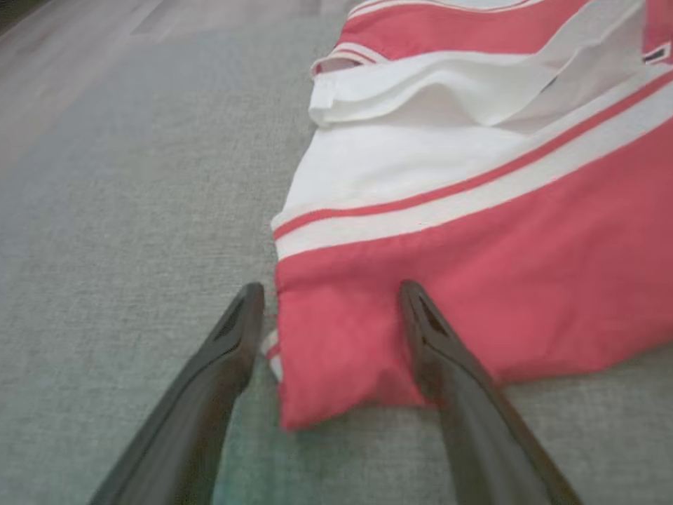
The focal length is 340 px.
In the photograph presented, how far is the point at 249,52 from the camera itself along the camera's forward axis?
0.745ft

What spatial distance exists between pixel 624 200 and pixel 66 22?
7.013ft

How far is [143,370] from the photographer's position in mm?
99

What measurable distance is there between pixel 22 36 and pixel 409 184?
2141mm

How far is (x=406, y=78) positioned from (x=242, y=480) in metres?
0.14

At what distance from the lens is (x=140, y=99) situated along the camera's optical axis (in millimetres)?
209

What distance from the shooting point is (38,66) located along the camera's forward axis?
1.20m

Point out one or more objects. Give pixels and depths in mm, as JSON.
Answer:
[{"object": "garment", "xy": [514, 280], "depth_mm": 93}]

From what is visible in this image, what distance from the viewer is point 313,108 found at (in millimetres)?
144

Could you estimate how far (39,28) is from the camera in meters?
1.46

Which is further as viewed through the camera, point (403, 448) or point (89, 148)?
point (89, 148)

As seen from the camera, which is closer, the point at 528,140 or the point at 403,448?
the point at 403,448

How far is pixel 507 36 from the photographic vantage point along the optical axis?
17.7 cm

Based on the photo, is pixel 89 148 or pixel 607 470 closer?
pixel 607 470

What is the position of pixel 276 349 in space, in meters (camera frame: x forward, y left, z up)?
(0.094, 0.017, -0.027)

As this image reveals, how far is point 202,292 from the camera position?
11.2cm

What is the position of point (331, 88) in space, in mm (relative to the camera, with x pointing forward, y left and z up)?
(146, 2, 69)

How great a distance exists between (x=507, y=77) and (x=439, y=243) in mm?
68
